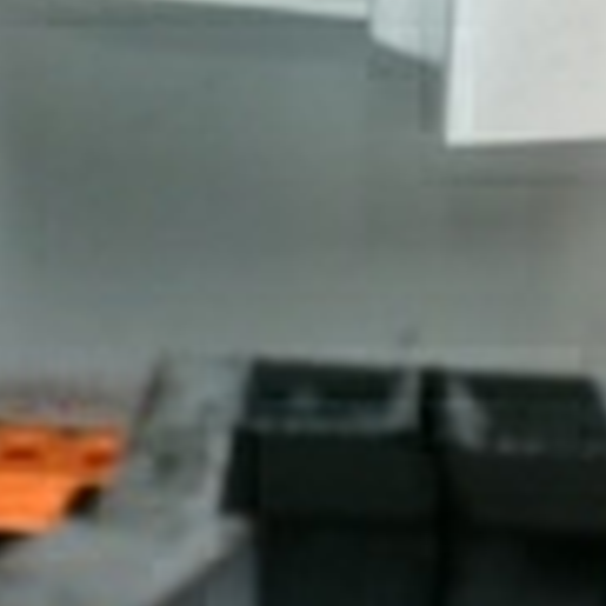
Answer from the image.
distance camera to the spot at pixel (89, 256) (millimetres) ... 190
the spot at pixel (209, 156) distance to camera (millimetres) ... 179
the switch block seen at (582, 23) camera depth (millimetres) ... 138
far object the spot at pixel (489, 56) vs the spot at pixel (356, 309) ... spot at pixel (356, 309)
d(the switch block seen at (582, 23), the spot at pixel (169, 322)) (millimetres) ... 96
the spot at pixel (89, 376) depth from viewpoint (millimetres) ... 202
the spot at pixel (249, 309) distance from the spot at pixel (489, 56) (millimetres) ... 73
